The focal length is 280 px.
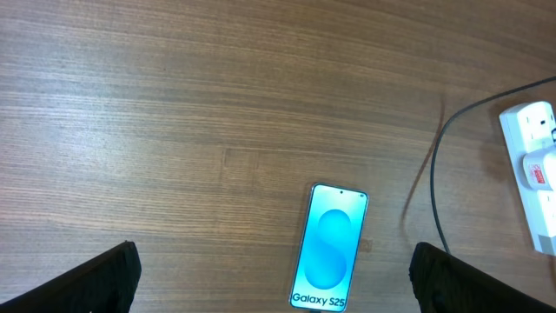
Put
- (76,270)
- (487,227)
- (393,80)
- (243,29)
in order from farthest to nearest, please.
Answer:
(487,227), (393,80), (243,29), (76,270)

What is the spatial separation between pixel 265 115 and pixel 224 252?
16.1cm

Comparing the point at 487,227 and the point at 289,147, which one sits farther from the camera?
the point at 487,227

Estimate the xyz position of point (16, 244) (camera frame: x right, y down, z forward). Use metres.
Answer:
(-0.259, 0.086, 0.276)

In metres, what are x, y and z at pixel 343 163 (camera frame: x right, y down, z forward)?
(0.078, 0.007, 0.338)

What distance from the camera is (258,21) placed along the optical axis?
317mm

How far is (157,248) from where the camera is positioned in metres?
0.30

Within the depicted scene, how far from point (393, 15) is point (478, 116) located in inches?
6.95

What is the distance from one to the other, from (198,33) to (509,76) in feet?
1.35

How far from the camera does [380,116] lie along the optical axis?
346mm

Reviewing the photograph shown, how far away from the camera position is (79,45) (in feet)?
0.93

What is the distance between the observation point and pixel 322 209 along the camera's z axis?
1.066 ft

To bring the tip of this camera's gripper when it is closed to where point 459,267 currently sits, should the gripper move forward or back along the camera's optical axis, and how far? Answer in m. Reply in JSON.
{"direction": "back", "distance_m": 0.022}

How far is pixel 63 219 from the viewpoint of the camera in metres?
0.28

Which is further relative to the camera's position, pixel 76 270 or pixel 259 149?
pixel 259 149

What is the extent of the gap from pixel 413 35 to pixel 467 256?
0.978 feet

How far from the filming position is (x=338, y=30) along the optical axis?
0.34 m

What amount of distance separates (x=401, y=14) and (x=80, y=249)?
17.91 inches

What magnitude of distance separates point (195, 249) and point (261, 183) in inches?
4.01

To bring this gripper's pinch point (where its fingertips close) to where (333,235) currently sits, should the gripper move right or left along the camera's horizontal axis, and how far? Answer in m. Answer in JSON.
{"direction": "right", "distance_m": 0.065}

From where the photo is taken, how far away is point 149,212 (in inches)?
11.76

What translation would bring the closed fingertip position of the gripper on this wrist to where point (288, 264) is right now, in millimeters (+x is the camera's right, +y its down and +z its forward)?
(13, 91, 232)

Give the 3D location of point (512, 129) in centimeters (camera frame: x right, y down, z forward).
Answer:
(30.5, -3.6, 36.2)

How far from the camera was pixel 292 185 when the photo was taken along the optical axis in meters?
0.33

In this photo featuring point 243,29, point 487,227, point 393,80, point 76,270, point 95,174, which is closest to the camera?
point 76,270

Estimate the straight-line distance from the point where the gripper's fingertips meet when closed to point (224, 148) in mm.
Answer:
229

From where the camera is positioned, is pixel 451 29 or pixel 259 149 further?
pixel 451 29
